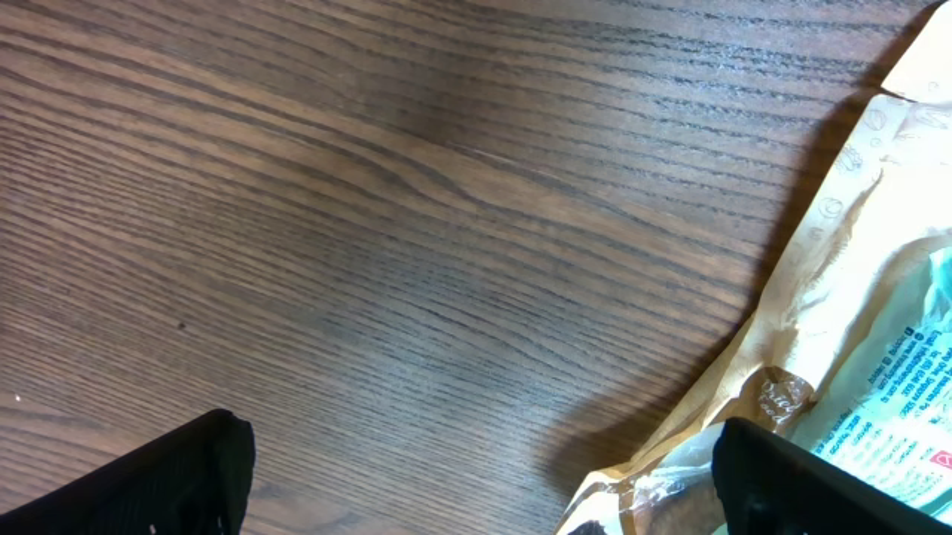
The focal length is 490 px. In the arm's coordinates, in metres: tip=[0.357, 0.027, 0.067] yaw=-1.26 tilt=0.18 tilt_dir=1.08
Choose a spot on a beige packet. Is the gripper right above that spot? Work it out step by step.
Beige packet: at (878, 220)
Spot straight below the gripper: (503, 299)
Offset right in the picture ≈ 0.100 m
Offset up in the picture ≈ 0.035 m
Picture right, in the arm's axes = (cos(yaw), sin(yaw)) = (cos(-1.26), sin(-1.26)) = (0.306, -0.952)
Picture up, in the arm's axes = (-sin(yaw), cos(yaw)) = (0.952, 0.306)
Move = offset right × picture right + offset up × picture up = 0.100 × (0.306, -0.952) + 0.035 × (0.952, 0.306) = (0.064, -0.084) m
Goal = tip + move = (0.357, 0.027) + (0.064, -0.084) = (0.421, -0.057) m
Distance to move = √(0.064² + (-0.084)²) = 0.106 m
Lined up (within 0.02 m)? 0.106 ≥ 0.02, so no
